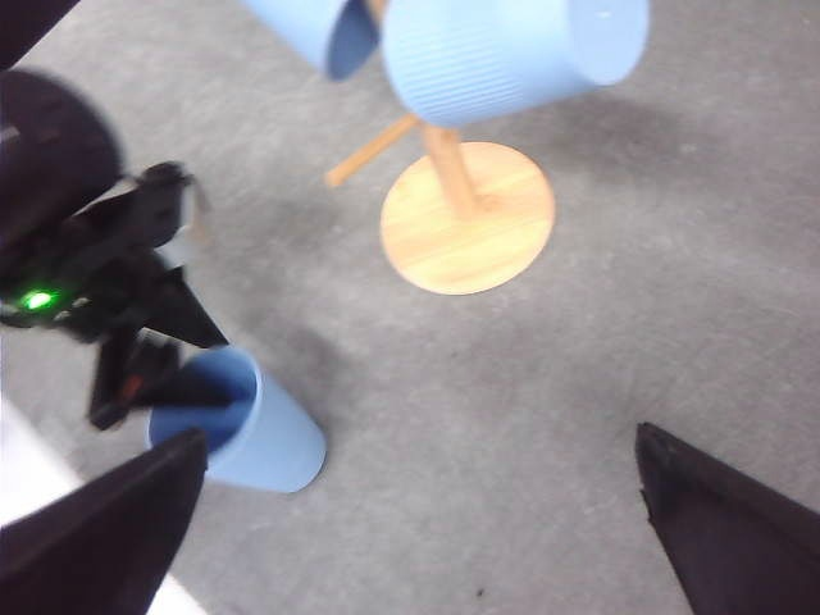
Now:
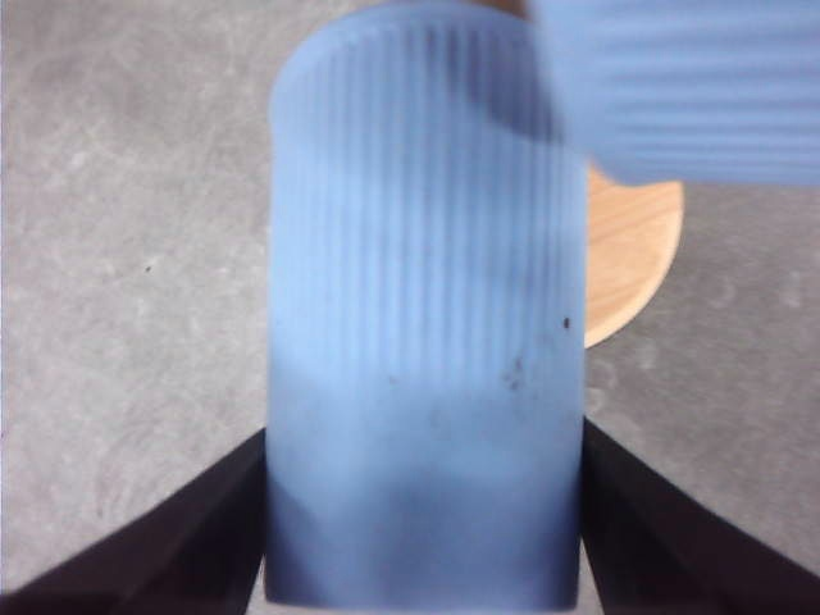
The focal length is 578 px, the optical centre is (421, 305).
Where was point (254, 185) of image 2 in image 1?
[333, 206]
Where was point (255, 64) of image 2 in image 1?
[343, 149]
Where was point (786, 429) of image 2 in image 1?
[594, 331]
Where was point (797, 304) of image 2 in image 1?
[608, 269]
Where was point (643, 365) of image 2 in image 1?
[523, 297]
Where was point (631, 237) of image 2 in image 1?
[521, 231]
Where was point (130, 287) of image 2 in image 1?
[260, 253]
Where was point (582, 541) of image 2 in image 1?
on the gripper
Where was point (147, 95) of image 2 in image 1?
[286, 163]
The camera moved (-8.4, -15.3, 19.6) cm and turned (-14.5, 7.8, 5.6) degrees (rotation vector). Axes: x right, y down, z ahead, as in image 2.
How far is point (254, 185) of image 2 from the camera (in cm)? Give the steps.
Match in image 1: (333, 206)
Lens distortion: small
With the camera's turn undone = (333, 206) rotated by (14.5, -7.8, -5.6) degrees = (221, 53)
Parallax in y = 53 - 185 = -132 px
Pixels from centre = 53 - 305 = -252 px
Depth = (focal length × move down - pixels from centre × move ahead) / parallax = (578 × (-15.3) - (-252) × 19.6) / (-132) = (-8843.4 - (-4939.2)) / (-132) = -3904.2 / (-132) = 29.6 cm
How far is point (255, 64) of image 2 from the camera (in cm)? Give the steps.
Match in image 1: (343, 149)
Lens distortion: small
With the camera's turn undone = (343, 149) rotated by (14.5, -7.8, -5.6) degrees = (222, -17)
Parallax in y = -17 - 64 = -81 px
Pixels from centre = -17 - 305 = -322 px
Depth = (focal length × move down - pixels from centre × move ahead) / parallax = (578 × (-15.3) - (-322) × 19.6) / (-81) = (-8843.4 - (-6311.2)) / (-81) = -2532.2 / (-81) = 31.3 cm
